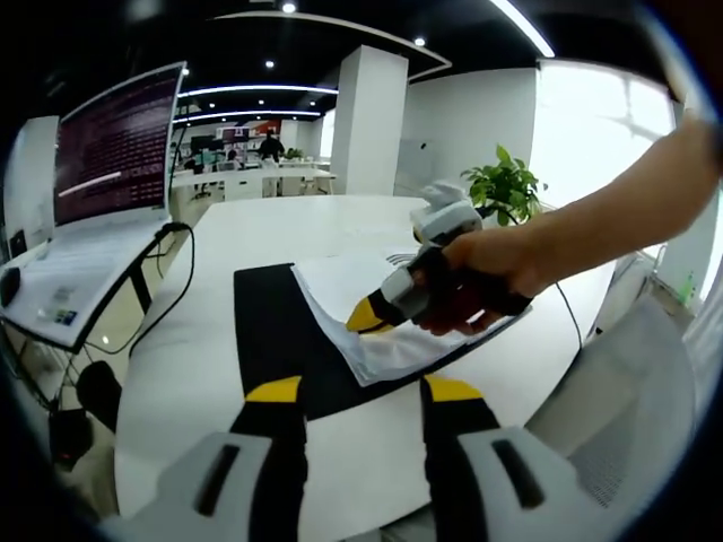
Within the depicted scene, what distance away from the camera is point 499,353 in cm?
27.7

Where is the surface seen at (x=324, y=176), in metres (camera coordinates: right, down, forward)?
(-0.421, -1.018, 2.403)

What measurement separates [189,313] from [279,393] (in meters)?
0.299

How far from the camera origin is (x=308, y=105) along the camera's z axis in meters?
5.588

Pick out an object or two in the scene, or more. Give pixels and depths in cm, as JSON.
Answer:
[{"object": "folder", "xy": [266, 317], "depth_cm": 30.6}]

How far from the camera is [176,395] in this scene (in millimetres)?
167

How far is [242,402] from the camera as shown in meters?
0.187

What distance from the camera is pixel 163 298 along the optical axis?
0.299 metres

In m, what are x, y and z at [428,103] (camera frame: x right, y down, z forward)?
(1.050, -2.719, 3.050)

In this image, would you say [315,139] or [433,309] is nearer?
[433,309]

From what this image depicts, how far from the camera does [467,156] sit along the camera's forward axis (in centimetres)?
266.8

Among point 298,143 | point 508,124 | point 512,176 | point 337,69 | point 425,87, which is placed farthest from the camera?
point 298,143

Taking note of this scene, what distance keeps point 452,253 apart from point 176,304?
397mm

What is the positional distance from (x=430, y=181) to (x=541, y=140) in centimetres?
175.6

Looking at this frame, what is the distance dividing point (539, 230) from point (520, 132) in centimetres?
289.0

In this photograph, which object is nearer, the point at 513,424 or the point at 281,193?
the point at 513,424

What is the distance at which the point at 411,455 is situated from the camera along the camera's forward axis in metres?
0.158

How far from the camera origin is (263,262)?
0.447 metres
